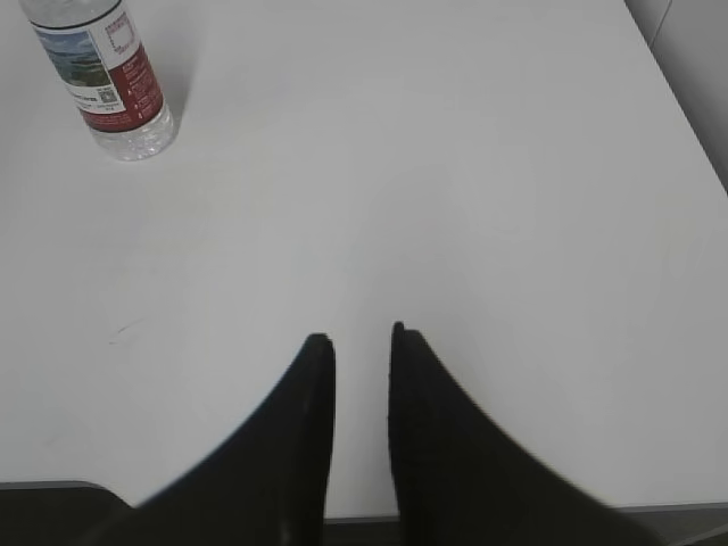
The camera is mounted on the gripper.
Let me know the depth of the spot at pixel (x=31, y=114).
A) 723 millimeters
B) 1530 millimeters
C) 1052 millimeters
D) 497 millimeters
-> D
The spot at pixel (x=152, y=415) is how far from the camera?
A) 341 millimeters
B) 630 millimeters
-> A
How far into the scene is the spot at pixel (x=211, y=262), counting from the camera?
A) 879 millimeters
B) 406 millimeters
-> B
